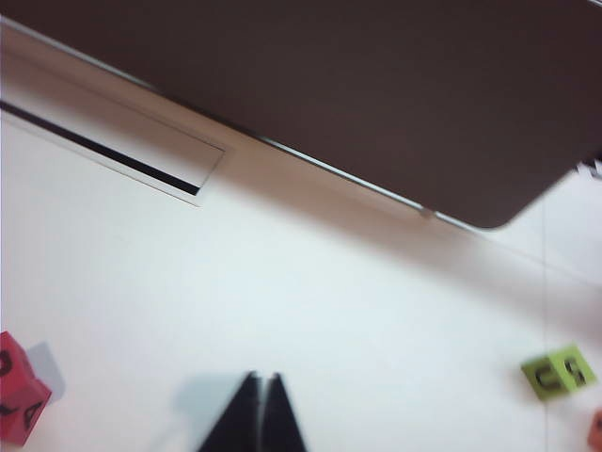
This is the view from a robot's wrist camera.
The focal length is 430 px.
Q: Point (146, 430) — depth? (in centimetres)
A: Roughly 41.0 centimetres
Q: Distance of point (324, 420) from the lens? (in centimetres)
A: Roughly 45.7 centimetres
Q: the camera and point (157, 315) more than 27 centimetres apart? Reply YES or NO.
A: YES
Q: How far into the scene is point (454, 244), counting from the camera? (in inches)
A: Roughly 25.1 inches
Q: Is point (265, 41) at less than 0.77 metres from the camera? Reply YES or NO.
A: YES
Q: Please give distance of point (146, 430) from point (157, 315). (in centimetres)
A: Roughly 11.4 centimetres
